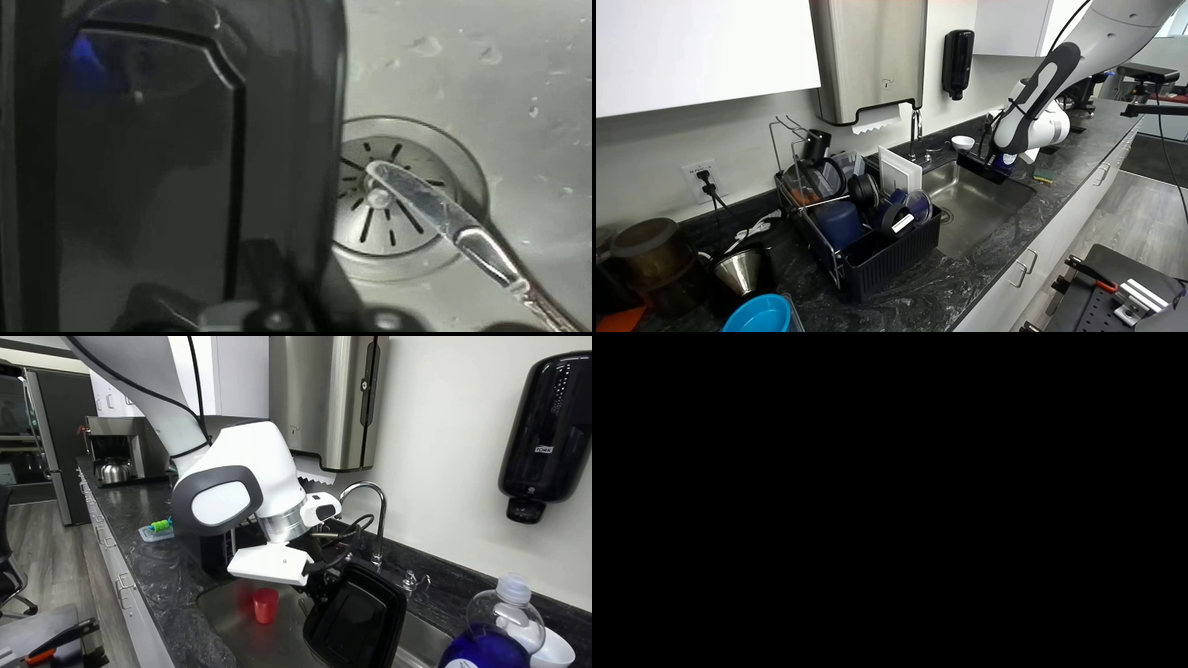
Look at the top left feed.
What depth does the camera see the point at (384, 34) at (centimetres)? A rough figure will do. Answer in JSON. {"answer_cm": 40}
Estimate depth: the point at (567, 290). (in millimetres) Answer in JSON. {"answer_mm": 461}
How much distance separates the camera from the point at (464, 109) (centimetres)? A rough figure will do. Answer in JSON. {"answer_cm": 42}
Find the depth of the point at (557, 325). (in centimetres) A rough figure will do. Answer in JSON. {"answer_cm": 47}
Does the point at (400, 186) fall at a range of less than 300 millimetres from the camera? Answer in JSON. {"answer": false}
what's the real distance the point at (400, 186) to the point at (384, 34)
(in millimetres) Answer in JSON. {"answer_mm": 90}
